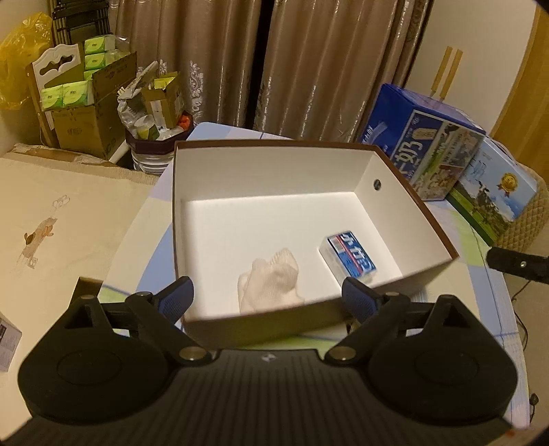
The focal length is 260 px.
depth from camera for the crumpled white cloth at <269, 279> 0.282 metres
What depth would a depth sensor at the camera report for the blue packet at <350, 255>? 0.353 metres
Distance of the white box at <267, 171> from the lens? 0.404 metres
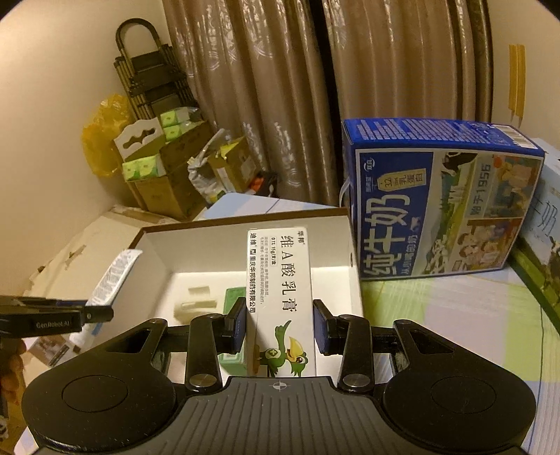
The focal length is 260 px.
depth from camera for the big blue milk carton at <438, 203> 0.275 metres
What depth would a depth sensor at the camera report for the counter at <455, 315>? 0.307 metres
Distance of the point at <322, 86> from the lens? 1.152 metres
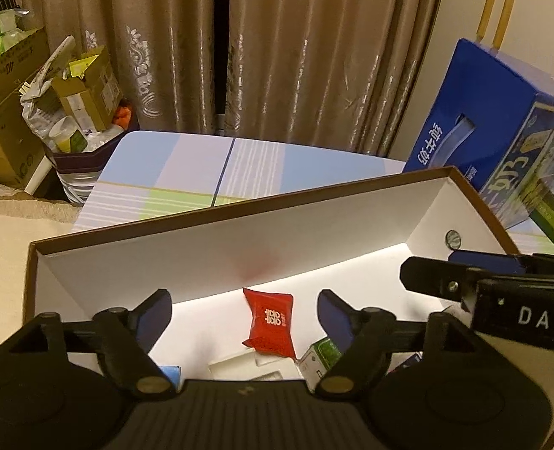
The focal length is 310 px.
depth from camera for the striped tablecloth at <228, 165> 0.387 metres
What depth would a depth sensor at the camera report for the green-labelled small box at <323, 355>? 0.197 metres
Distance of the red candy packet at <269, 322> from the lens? 0.237 metres
